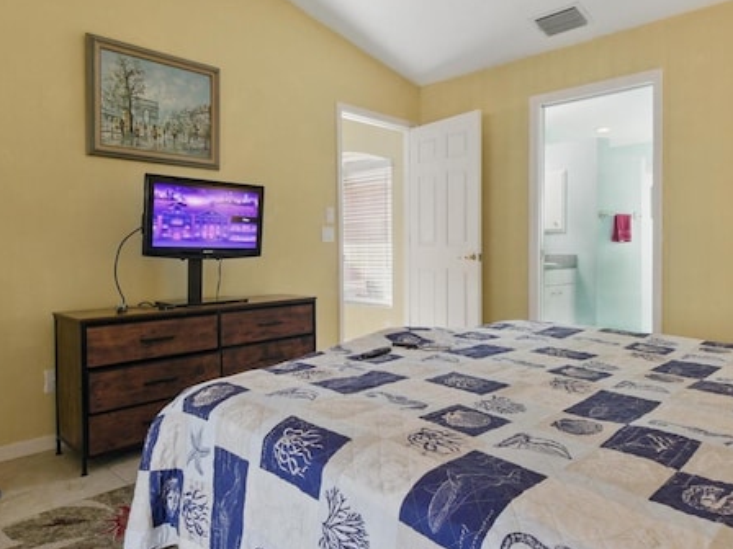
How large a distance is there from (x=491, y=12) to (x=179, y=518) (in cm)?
345

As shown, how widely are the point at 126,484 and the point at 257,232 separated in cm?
154

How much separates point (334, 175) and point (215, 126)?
103 cm

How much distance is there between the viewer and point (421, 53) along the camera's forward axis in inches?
163

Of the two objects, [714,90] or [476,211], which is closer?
[714,90]

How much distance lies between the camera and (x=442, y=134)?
4.31 meters

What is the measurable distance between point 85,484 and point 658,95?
3.91m

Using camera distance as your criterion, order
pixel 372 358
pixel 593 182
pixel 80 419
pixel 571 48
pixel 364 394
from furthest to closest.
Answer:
pixel 593 182 → pixel 571 48 → pixel 80 419 → pixel 372 358 → pixel 364 394

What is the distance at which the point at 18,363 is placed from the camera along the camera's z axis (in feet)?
9.25

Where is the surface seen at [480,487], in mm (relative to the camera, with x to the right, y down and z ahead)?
(192, 355, 862)

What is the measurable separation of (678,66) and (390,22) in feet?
6.67

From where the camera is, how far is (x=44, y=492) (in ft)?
7.92

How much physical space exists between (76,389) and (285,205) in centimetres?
180

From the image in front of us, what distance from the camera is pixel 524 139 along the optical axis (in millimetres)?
3939

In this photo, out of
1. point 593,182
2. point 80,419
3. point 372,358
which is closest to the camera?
point 372,358

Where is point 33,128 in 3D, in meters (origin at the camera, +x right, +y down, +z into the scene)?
(-1.71, -0.76, 2.78)

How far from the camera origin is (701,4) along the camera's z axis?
2.95 metres

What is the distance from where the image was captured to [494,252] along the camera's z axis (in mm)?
4177

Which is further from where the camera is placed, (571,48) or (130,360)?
(571,48)

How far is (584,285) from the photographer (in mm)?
5467

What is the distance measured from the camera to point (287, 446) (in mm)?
1127

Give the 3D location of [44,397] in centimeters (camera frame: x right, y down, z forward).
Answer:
(-168, 64, 291)

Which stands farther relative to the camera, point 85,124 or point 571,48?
point 571,48
